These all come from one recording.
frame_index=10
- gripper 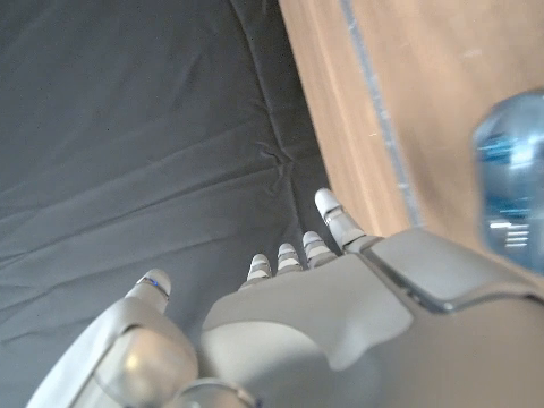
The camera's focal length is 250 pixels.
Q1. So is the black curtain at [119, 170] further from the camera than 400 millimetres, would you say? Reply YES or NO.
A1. YES

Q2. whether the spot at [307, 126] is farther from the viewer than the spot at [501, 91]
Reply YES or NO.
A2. YES

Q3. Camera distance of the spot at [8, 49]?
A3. ~652 millimetres

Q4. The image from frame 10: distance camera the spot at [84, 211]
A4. ~542 millimetres

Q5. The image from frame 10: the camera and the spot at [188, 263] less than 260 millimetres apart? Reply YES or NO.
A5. NO

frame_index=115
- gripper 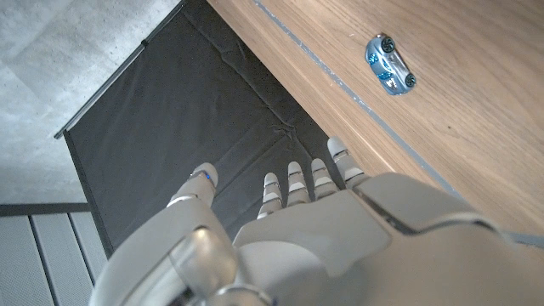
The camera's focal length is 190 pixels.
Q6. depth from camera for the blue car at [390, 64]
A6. ~219 millimetres

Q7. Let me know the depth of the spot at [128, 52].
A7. ~959 millimetres

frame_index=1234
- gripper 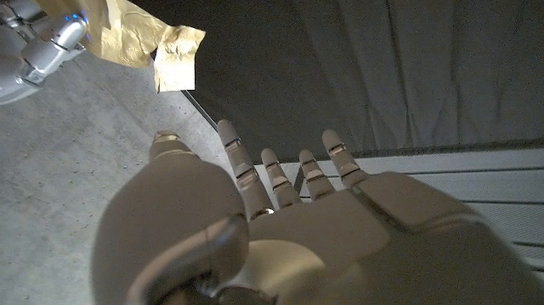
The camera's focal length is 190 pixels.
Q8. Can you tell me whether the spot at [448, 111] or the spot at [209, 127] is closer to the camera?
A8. The spot at [448, 111]

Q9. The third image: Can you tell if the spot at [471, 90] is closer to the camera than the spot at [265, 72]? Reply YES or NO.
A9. YES

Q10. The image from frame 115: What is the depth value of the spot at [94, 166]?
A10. ~812 millimetres

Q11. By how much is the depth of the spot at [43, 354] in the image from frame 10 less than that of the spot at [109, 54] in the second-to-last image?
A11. 419 millimetres

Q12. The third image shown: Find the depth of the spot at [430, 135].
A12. ~550 millimetres

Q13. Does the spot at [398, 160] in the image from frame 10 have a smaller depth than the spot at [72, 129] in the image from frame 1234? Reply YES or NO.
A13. YES

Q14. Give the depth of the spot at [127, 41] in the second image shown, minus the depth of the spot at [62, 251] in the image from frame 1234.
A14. 336 millimetres

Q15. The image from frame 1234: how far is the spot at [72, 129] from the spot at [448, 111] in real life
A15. ~1114 millimetres

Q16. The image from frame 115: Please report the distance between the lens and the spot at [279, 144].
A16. ~658 millimetres

